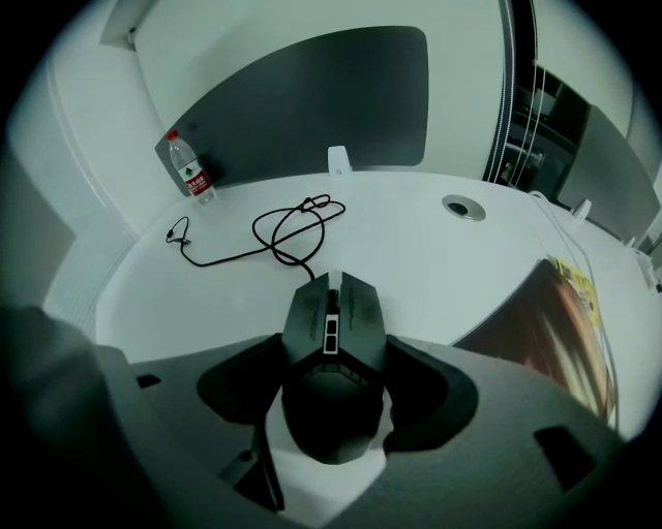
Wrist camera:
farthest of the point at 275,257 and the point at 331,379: the point at 275,257
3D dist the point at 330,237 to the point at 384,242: 0.06 meters
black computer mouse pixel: 333,311
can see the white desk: 1
